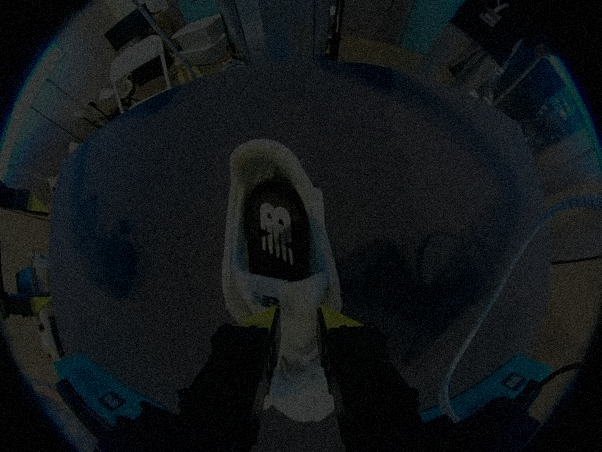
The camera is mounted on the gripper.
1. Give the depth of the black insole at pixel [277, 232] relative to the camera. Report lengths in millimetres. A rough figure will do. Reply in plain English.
Depth: 150 millimeters.
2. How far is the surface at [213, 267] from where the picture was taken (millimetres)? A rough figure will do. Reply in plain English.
Somewhere near 226 millimeters.
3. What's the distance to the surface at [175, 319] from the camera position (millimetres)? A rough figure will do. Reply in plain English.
I'd say 217 millimeters.
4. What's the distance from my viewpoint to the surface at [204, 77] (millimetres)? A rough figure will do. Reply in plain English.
The depth is 276 millimeters.
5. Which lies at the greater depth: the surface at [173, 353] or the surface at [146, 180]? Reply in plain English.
The surface at [146, 180] is the farther one.
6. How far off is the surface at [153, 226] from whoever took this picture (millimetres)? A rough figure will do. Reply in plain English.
Maybe 236 millimeters.
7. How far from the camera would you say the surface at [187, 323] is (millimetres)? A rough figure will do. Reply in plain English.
That's 216 millimeters.
